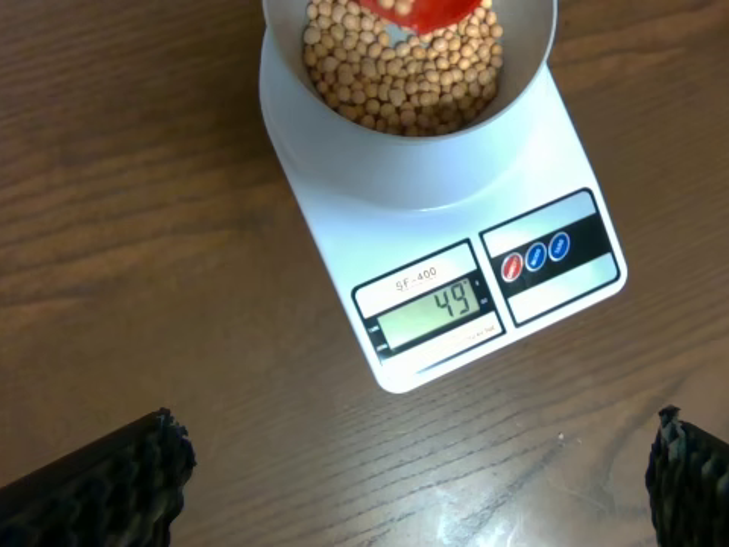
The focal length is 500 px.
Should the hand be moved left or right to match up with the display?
right
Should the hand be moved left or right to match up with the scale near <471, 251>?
right
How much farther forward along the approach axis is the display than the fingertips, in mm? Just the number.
156
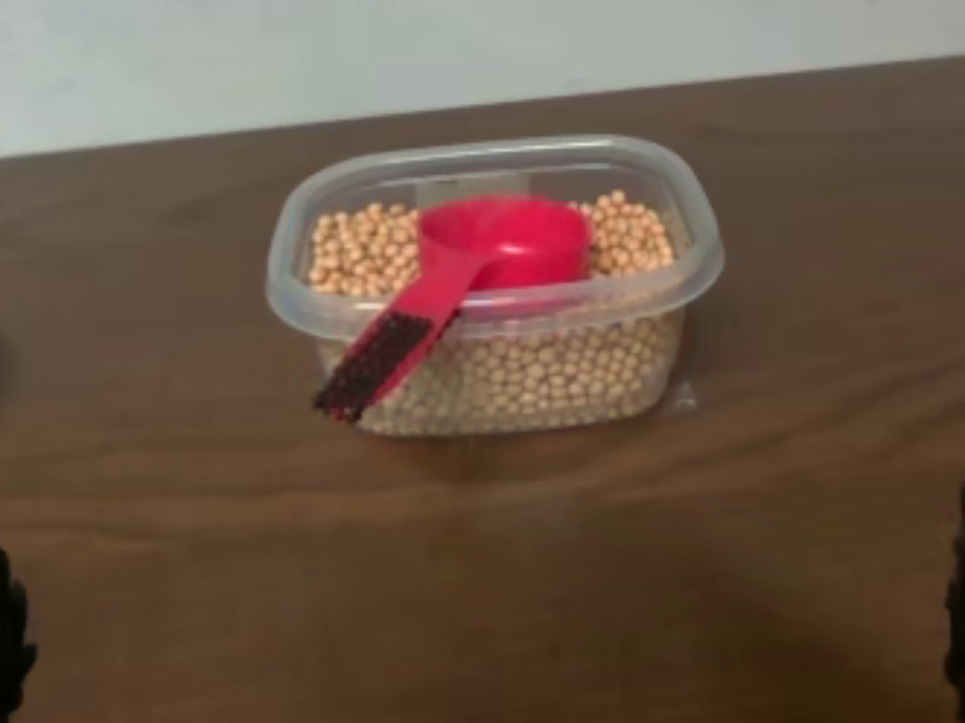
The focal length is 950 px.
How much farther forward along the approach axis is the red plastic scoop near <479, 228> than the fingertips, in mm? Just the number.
265
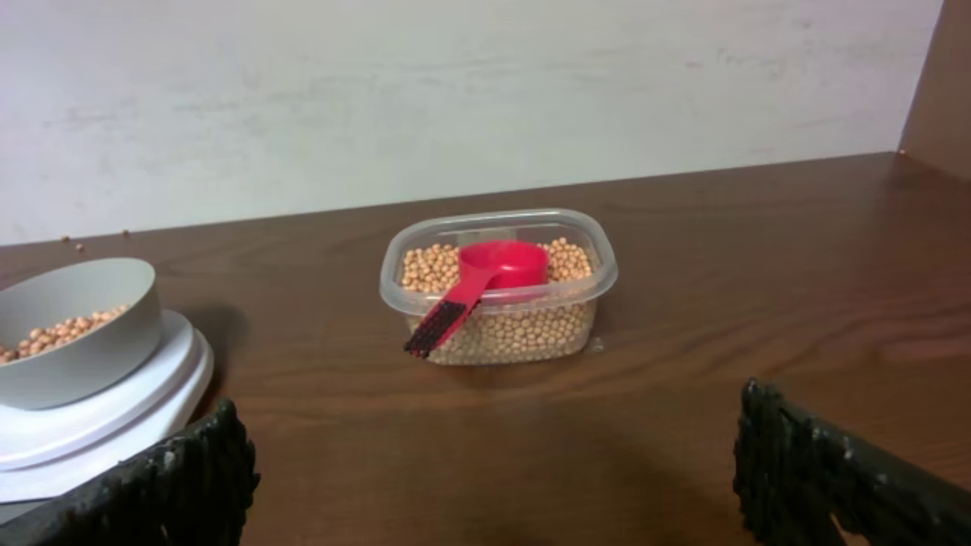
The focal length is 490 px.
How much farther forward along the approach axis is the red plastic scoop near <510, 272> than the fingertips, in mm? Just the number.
222
